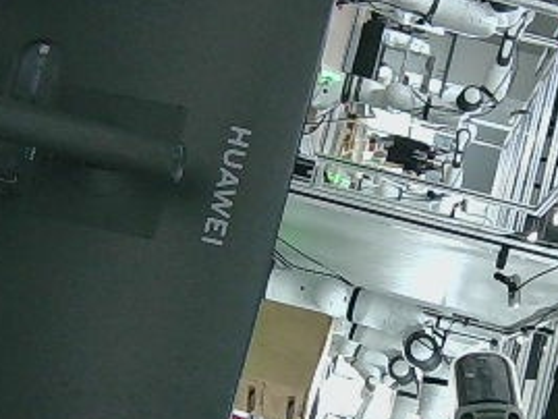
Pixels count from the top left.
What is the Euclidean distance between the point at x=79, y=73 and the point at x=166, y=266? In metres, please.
about 0.193 m
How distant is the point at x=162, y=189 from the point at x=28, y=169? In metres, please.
about 0.122 m
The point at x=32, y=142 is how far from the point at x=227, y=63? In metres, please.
about 0.177 m
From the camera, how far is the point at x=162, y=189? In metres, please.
about 0.840 m
